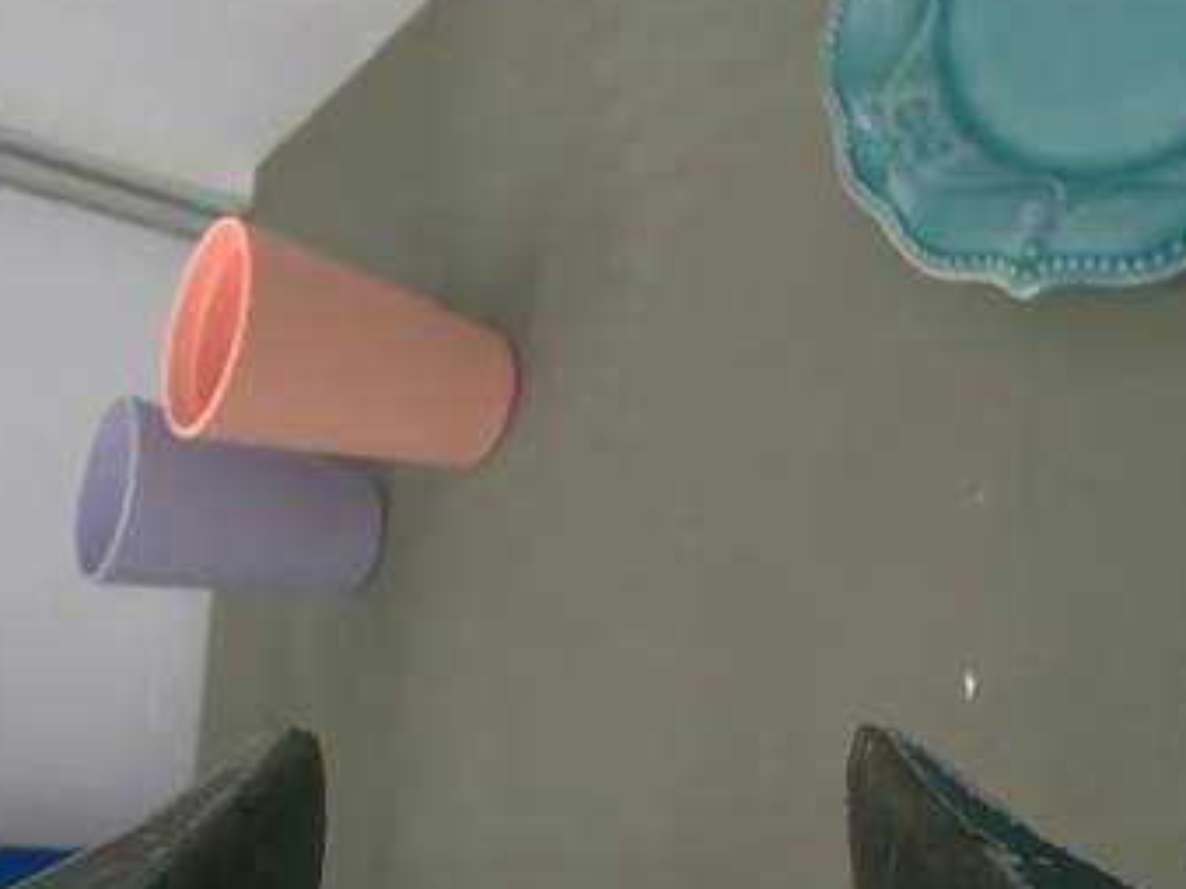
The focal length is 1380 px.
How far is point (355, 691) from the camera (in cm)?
67.2
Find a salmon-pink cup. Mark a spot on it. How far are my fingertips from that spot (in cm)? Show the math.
Where the fingertips would meet: at (584, 761), depth ≈ 14.9 cm
Salmon-pink cup: at (306, 355), depth ≈ 52.0 cm
Forward = object depth - fingertip depth = 52.0 - 14.9 = 37.1 cm
Right of the fingertips ≈ -11.5 cm
Down from the fingertips ≈ -10.3 cm
Distance = √(forward² + right² + down²) = √(37.1² + (-11.5)² + (-10.3)²) = 40.2 cm
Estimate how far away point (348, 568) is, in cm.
66.6
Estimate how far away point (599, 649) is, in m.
0.510
